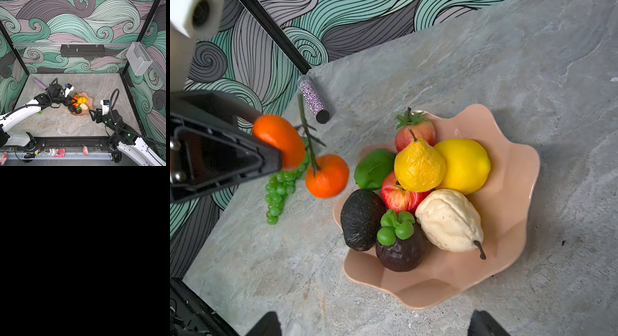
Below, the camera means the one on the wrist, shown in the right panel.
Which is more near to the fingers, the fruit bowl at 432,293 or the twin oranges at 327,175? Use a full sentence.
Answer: Of the fruit bowl at 432,293 and the twin oranges at 327,175, the one the claw is nearest to is the twin oranges.
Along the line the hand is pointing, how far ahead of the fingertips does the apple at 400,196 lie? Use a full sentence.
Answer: The forward distance from the fingertips along the gripper's pointing direction to the apple at 400,196 is 21.0 centimeters.
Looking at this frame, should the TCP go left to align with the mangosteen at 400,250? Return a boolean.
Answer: false
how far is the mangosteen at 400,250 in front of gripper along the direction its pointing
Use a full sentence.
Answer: The approach-axis offset between the TCP and the mangosteen at 400,250 is 15.4 centimeters.
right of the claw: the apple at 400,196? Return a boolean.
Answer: true
